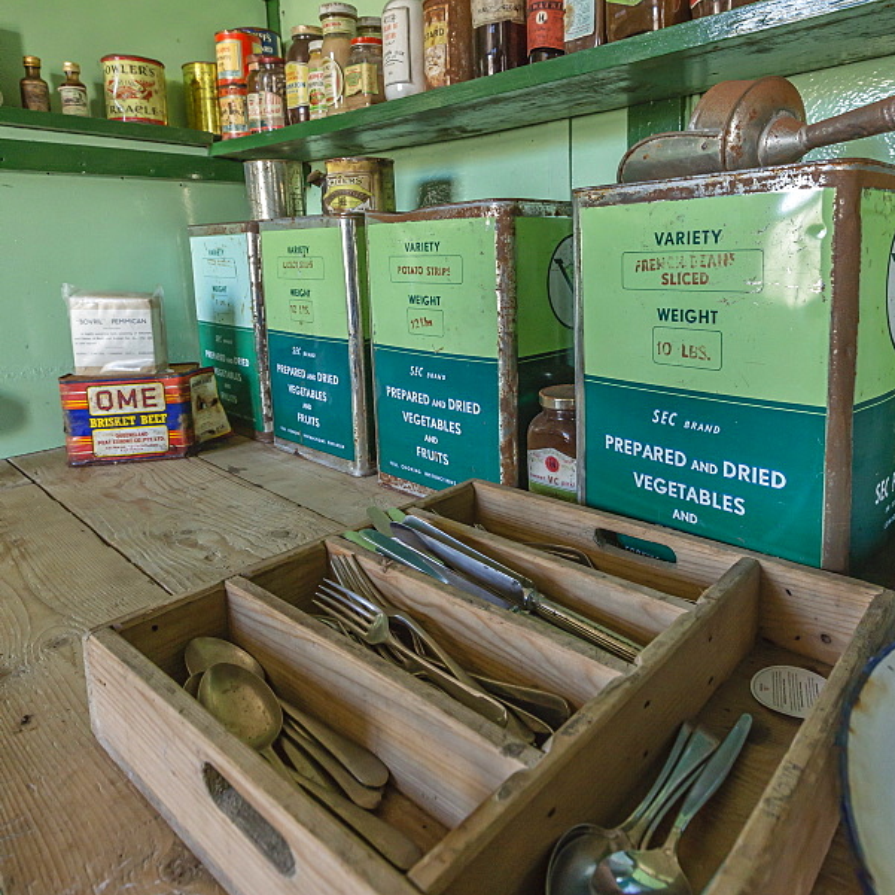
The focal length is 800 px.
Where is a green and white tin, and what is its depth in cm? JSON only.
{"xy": [760, 356], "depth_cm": 64.3}
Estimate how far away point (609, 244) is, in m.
0.731
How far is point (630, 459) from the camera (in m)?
0.742
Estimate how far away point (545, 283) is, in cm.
88.9
